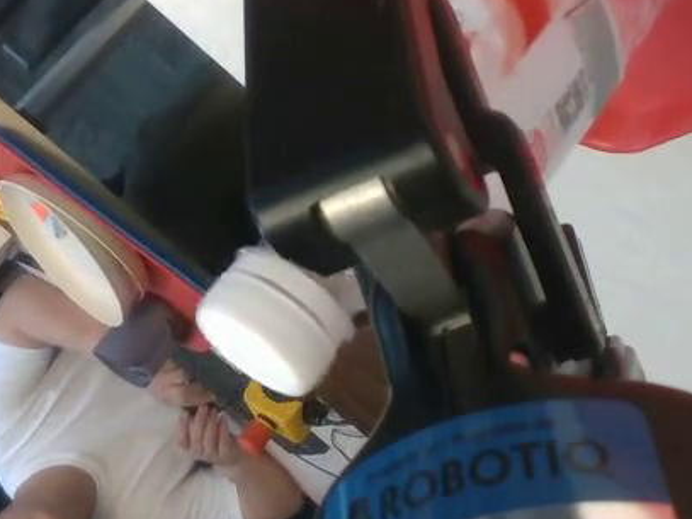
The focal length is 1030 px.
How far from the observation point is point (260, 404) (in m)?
1.319

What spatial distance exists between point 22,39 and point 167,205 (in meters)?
0.347

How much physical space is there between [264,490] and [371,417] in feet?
2.174

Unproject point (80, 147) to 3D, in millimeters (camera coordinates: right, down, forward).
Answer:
(-796, -337, 3108)

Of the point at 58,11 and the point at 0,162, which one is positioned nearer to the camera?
the point at 0,162

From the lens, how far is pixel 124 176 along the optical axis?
5.318 feet

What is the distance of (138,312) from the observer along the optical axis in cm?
130.4

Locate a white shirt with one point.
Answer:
[87, 444]

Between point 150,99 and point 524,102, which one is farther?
point 150,99

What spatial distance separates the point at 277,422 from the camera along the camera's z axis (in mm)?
1312

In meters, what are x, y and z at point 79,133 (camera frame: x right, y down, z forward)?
(-0.792, -0.374, 3.072)

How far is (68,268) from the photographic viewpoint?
1.319 meters

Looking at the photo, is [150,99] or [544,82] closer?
[544,82]

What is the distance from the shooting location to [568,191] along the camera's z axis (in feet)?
1.756

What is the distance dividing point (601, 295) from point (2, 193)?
0.875m

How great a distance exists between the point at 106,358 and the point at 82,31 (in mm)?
518

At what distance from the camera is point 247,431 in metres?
1.327

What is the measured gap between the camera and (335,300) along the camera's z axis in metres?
0.233
